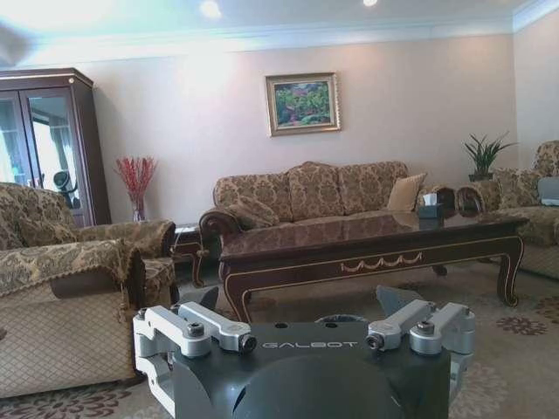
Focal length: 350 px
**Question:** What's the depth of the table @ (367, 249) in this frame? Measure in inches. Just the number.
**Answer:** 71.4

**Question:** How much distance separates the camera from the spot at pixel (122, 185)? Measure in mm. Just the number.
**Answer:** 3638

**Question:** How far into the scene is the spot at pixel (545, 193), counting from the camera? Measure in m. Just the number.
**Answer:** 2.521

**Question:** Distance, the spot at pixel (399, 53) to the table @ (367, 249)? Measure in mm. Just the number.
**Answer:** 3039

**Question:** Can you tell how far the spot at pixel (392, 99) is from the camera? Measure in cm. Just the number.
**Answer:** 392.1

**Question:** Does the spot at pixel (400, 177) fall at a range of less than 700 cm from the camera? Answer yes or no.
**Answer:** yes

